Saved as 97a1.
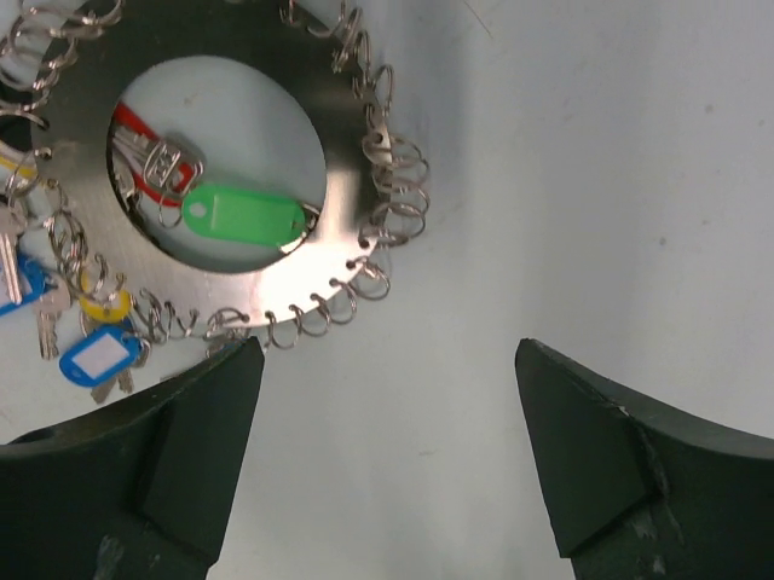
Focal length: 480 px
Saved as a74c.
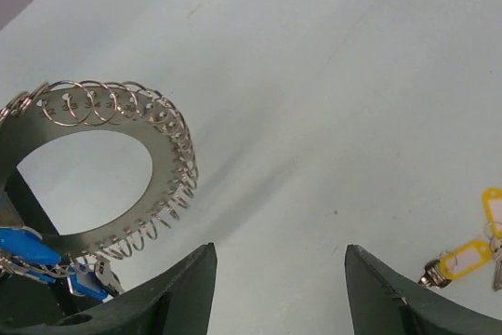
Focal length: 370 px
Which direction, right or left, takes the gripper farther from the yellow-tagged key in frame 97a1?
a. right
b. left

a. right

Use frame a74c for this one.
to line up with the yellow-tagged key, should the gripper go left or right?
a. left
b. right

b. right

